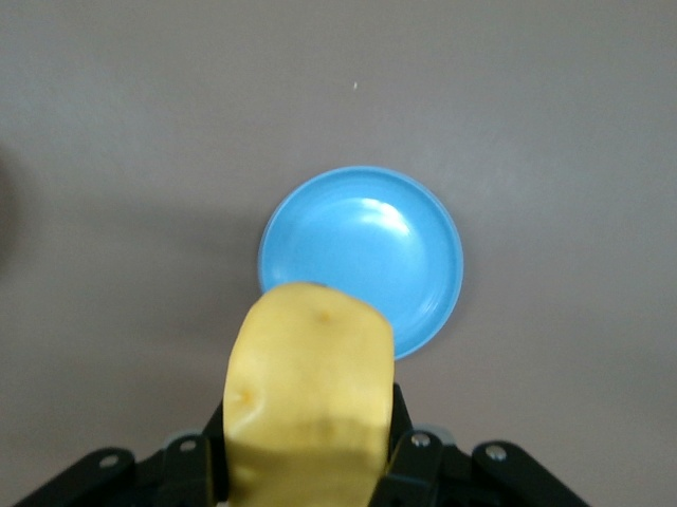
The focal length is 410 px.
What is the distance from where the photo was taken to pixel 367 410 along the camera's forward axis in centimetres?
12.2

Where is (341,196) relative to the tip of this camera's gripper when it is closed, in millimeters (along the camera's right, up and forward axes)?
(11, 117, 241)

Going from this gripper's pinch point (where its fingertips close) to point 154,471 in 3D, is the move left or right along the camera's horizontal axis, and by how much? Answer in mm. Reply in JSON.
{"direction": "left", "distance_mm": 39}

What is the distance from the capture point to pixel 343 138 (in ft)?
1.32

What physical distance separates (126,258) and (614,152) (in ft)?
1.65

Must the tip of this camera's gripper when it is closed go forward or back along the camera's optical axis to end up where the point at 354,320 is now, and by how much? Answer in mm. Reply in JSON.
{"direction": "back", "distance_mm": 28}

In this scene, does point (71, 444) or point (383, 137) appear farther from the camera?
point (71, 444)

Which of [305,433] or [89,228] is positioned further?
[89,228]

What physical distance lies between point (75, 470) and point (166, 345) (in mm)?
366

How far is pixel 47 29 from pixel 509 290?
538 millimetres

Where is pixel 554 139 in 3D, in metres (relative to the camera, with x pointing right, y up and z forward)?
(0.204, 0.110, 0.388)

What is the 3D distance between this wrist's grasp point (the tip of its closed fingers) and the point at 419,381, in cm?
28.8

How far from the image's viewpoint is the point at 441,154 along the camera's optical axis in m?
0.40

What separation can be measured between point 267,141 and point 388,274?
0.18 meters

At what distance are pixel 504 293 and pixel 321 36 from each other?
12.20 inches

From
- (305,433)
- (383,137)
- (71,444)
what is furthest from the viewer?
(71,444)

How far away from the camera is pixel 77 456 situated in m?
0.47

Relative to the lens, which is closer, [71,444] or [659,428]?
[659,428]

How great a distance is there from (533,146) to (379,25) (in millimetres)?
187

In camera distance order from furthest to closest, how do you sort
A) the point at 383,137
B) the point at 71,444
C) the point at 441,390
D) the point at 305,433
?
the point at 71,444 > the point at 441,390 > the point at 383,137 > the point at 305,433

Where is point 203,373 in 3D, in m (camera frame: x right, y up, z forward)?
(-0.150, -0.129, 0.444)

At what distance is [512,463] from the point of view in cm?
10.1

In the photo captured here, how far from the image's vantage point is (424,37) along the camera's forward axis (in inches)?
15.21

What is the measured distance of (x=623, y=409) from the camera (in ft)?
1.35

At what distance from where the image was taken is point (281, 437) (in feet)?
0.39

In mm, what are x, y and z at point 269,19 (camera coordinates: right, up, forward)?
(-70, 230, 395)

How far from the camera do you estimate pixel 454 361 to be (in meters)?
0.42
